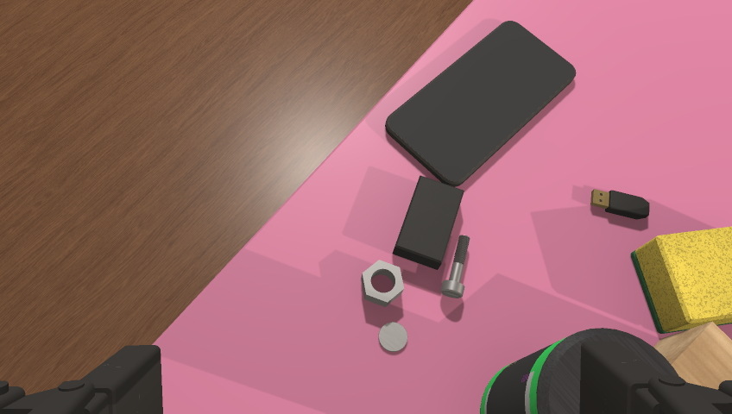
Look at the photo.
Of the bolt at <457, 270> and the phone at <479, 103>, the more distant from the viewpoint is the phone.
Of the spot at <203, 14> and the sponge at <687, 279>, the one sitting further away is the spot at <203, 14>.
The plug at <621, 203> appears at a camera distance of 0.41 m.
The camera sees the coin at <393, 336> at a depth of 0.37 m.
